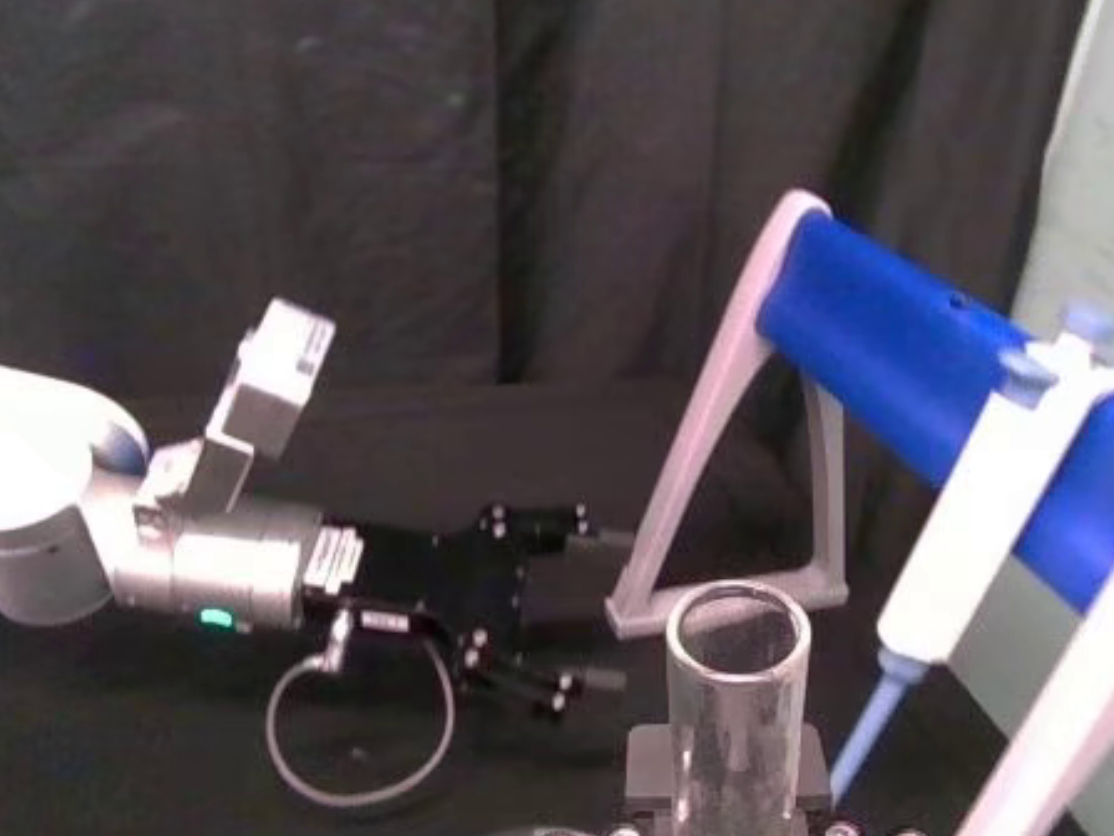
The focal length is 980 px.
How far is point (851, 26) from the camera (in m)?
0.815
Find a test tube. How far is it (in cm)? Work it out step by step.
Location: (737, 633)
Opposite edges: (675, 767), (796, 767)
Size in pixels = 796 − 675 = 121 px
Physical size ≈ 1.6 cm
Depth = focal length × physical size ÷ size in pixels = 980 × 1.6 ÷ 121 = 13.0 cm
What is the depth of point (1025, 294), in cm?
94.2
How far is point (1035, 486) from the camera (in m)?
0.335
